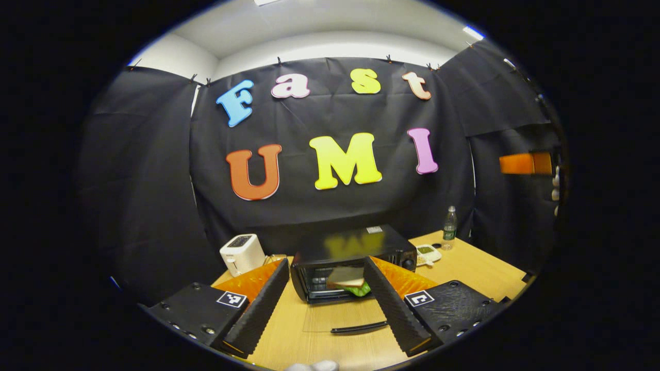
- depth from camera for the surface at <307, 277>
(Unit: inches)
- It's 15.3 in away.
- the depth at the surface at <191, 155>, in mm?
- Close to 673 mm.
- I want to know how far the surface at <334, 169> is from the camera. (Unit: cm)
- 78.3 cm, roughly.
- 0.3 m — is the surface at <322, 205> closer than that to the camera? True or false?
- False
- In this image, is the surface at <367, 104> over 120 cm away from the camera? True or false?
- False
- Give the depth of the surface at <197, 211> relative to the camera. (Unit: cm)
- Looks like 68.8 cm.
